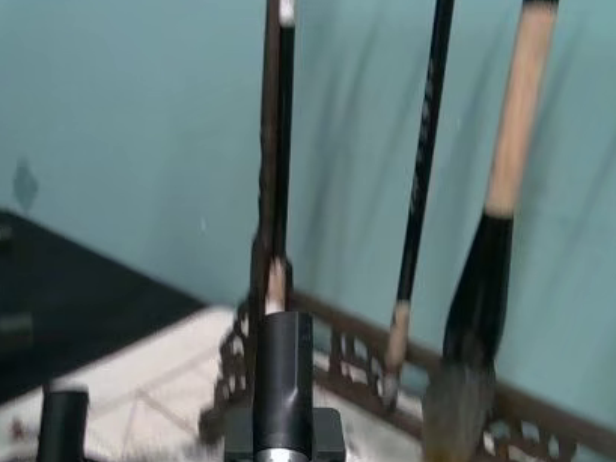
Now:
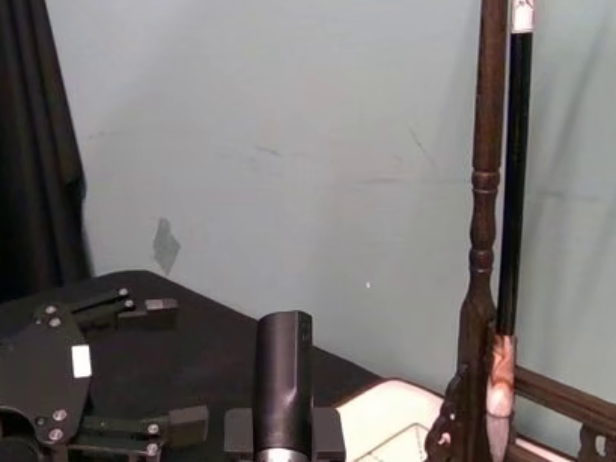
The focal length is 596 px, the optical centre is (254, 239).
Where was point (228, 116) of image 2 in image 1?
[82, 61]
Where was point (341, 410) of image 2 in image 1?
[171, 330]
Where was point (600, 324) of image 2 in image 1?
[372, 257]
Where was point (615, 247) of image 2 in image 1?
[383, 195]
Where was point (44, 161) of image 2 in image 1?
out of view
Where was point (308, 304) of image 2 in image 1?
[152, 240]
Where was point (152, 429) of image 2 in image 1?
out of view
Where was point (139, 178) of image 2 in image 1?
out of view
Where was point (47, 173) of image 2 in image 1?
out of view
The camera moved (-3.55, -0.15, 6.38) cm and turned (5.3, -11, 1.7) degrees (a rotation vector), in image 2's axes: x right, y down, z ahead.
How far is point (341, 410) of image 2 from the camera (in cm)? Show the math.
In image 1: (171, 330)
Lens distortion: small
With the camera's turn undone = (171, 330) rotated by (-5.3, 11, -1.7) degrees = (289, 387)
Shift in x = 289 - 341 = -52 px
Pixels from centre = 289 - 254 = 35 px
Depth = (focal length · move right - pixels from centre · move ahead) / shift = (596 · (-3.55) - 35 · 6.38) / (-52) = (-2115.8 - 223.3) / (-52) = -2339.1 / (-52) = 45.0 cm
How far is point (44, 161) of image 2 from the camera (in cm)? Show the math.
In image 1: out of view, so can't triangulate
Depth ≈ 84.8 cm
